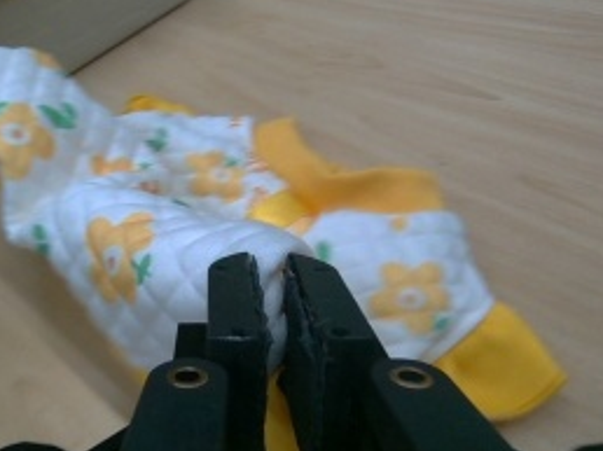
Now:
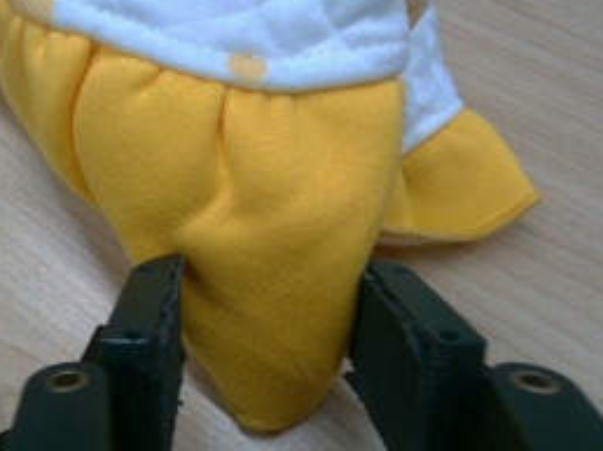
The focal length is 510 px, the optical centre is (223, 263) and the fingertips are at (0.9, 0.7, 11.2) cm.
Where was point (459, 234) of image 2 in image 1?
[506, 413]
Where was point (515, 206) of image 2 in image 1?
[548, 386]
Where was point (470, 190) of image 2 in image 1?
[509, 374]
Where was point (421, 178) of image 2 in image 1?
[469, 366]
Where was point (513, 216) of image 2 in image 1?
[548, 393]
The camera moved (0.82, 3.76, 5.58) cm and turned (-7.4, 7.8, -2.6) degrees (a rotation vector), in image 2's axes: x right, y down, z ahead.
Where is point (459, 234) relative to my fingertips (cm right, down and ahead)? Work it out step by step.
Match in image 1: (506, 413)
Lens distortion: small
Corrected for the turn = (506, 413) rotated by (7.4, -7.8, 2.6) degrees = (410, 347)
Disparity in y = 347 − 234 = 113 px
Pixels from centre = 347 − 263 = 84 px
Depth = (focal length × move down − pixels from centre × move ahead) ÷ disparity = (510 × 3.76 − 84 × 5.58) ÷ 113 = (1917.6 − 468.72) ÷ 113 = 1448.88 ÷ 113 = 12.8 cm
Right of the camera = (x − centre x) × depth ÷ focal length = (459 − 223) × 12.8 ÷ 510 = 5.9 cm
Down from the camera = (y − centre y) × depth ÷ focal length = (234 − 263) × 12.8 ÷ 510 = -0.7 cm
From the fingertips = (right, down, depth) − fingertips = (5.9, -0.7, 12.8) − (0.9, 0.7, 11.2) = (5.0, -1.4, 1.6) cm
Would the fingertips close on that exact spot? no
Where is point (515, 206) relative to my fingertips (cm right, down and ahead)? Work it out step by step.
Match in image 1: (548, 386)
Lens distortion: small
Corrected for the turn = (548, 386) rotated by (7.4, -7.8, 2.6) degrees = (448, 324)
Disparity in y = 324 − 206 = 118 px
Pixels from centre = 324 − 263 = 61 px
Depth = (focal length × move down − pixels from centre × move ahead) ÷ disparity = (510 × 3.76 − 61 × 5.58) ÷ 118 = (1917.6 − 340.38) ÷ 118 = 1577.22 ÷ 118 = 13.4 cm
Right of the camera = (x − centre x) × depth ÷ focal length = (515 − 223) × 13.4 ÷ 510 = 7.7 cm
Down from the camera = (y − centre y) × depth ÷ focal length = (206 − 263) × 13.4 ÷ 510 = -1.5 cm
From the fingertips = (right, down, depth) − fingertips = (7.7, -1.5, 13.4) − (0.9, 0.7, 11.2) = (6.8, -2.2, 2.2) cm
Would the fingertips close on that exact spot? no
